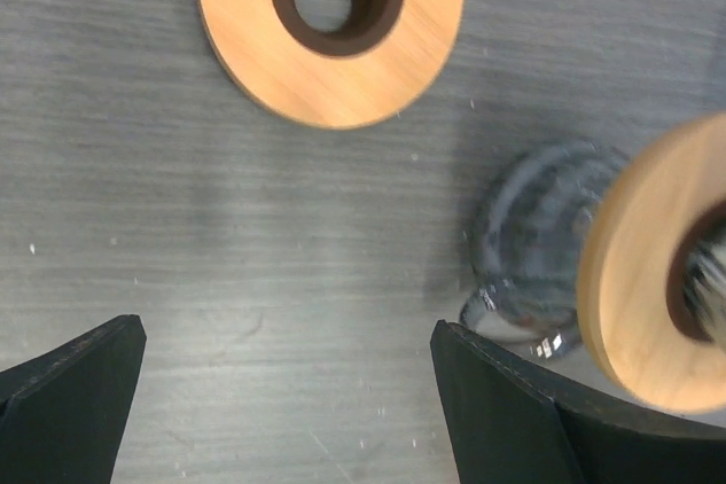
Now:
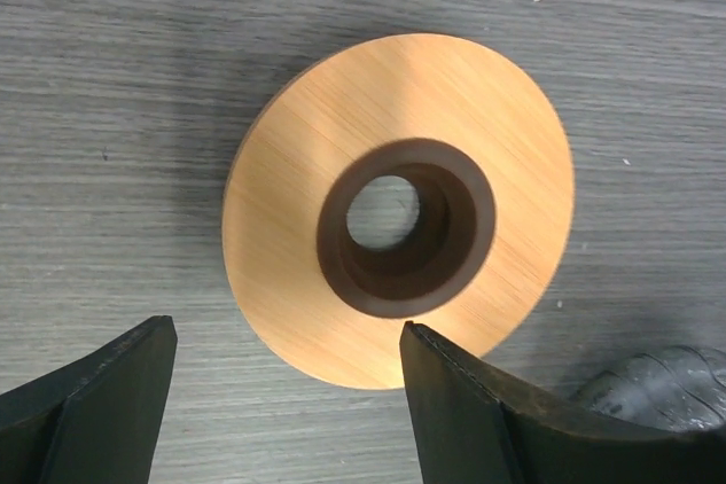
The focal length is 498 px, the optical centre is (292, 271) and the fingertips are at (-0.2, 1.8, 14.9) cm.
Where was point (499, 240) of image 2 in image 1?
out of view
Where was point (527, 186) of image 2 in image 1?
out of view
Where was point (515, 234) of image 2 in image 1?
out of view
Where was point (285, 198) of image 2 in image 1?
out of view
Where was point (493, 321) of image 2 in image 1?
[412, 73]
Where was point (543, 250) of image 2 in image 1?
[443, 12]
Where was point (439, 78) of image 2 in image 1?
out of view
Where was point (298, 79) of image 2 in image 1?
out of view
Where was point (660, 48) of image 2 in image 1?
out of view
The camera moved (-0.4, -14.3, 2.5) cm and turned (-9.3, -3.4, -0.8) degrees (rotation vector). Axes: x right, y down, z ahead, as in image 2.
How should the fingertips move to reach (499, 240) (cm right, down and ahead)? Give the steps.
In image 1: out of view, so can't triangulate
Depth ≈ 16.7 cm
Right of the camera = (x − centre x) × depth / focal length = (499 − 292) × 16.7 / 498 = 6.9 cm
Down from the camera = (y − centre y) × depth / focal length = (240 − 271) × 16.7 / 498 = -1.0 cm
Offset = (right, down, depth) − fingertips = (6.9, -1.0, 16.7) − (-0.2, 1.8, 14.9) = (7.1, -2.8, 1.8) cm
Between the fingers? no
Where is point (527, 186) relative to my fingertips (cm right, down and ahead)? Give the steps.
In image 1: out of view, so can't triangulate
Depth ≈ 16.2 cm
Right of the camera = (x − centre x) × depth / focal length = (527 − 292) × 16.2 / 498 = 7.6 cm
Down from the camera = (y − centre y) × depth / focal length = (186 − 271) × 16.2 / 498 = -2.8 cm
Offset = (right, down, depth) − fingertips = (7.6, -2.8, 16.2) − (-0.2, 1.8, 14.9) = (7.8, -4.6, 1.3) cm
Between the fingers? no
